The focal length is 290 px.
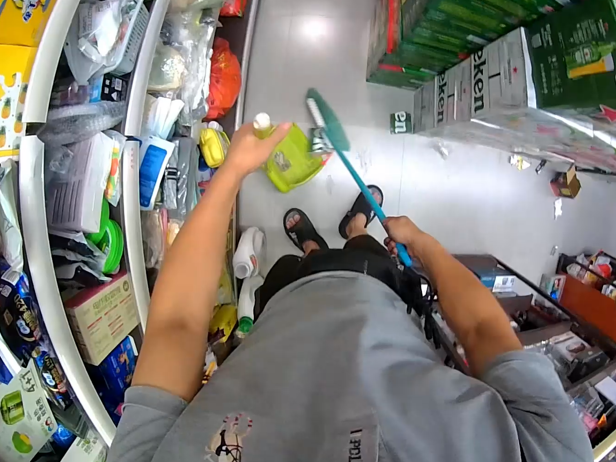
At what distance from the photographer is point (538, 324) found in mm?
849

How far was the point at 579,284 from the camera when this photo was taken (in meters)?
1.328

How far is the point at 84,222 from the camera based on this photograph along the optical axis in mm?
403

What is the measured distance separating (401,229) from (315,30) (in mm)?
1129

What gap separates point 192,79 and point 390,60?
2.323 feet

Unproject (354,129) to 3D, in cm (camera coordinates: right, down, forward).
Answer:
(21.6, -47.5, 126.6)

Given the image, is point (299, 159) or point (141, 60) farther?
point (299, 159)

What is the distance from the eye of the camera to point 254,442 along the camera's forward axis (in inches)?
6.47

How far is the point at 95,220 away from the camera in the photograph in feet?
1.416

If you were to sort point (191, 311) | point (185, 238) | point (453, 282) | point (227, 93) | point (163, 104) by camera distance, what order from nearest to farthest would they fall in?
point (191, 311)
point (185, 238)
point (453, 282)
point (163, 104)
point (227, 93)

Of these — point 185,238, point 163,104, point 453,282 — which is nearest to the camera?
point 185,238

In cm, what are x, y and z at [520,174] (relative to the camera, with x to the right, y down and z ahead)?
(126.0, -33.9, 133.7)

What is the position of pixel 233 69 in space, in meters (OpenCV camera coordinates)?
(-0.294, -0.619, 0.944)

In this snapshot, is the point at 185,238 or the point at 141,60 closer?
the point at 185,238

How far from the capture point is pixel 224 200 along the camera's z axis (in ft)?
1.268

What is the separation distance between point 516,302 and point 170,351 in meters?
1.390

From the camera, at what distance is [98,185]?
440 millimetres

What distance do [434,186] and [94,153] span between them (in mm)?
1417

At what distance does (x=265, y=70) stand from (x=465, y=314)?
1.265 metres

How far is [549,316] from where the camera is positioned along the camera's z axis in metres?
0.887

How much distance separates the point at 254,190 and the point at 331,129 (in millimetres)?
445

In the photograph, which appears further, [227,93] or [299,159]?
[299,159]

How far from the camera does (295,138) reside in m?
1.256
